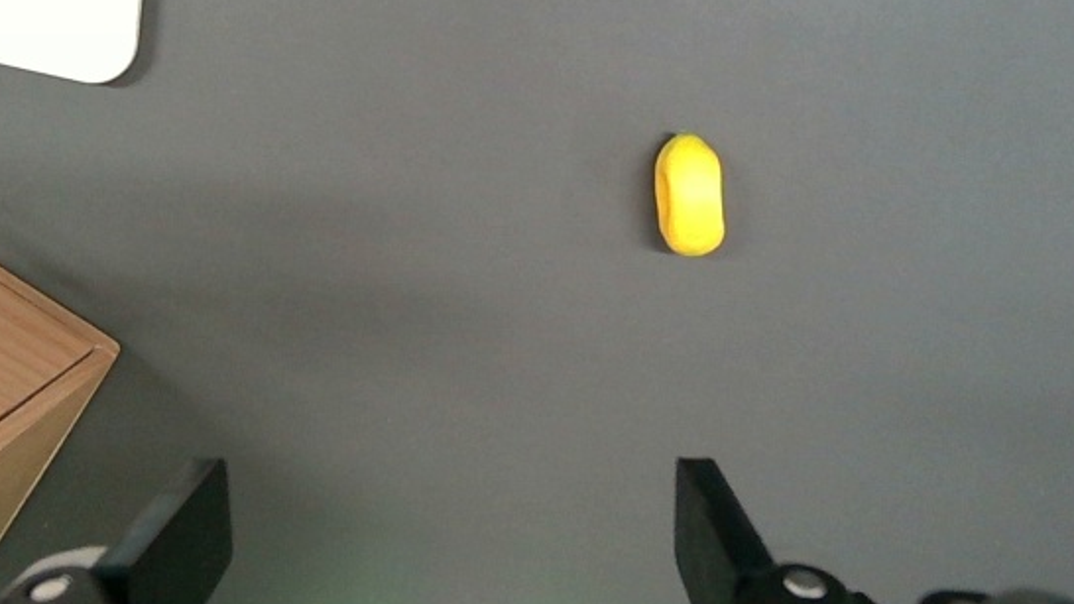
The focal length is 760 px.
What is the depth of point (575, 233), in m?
0.561
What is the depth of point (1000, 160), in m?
0.540
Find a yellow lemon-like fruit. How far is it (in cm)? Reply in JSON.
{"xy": [689, 172], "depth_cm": 50.6}
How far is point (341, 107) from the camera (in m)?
0.542
